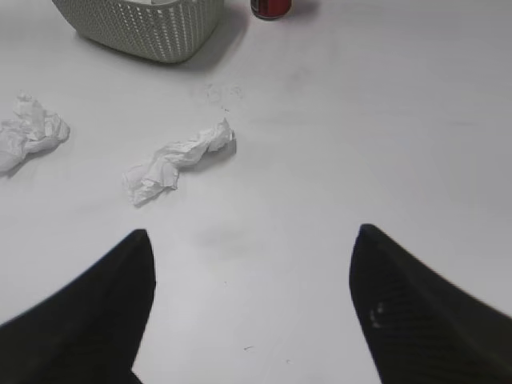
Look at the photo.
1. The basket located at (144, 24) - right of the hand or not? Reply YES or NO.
NO.
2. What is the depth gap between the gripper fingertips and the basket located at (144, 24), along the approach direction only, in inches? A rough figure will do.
14
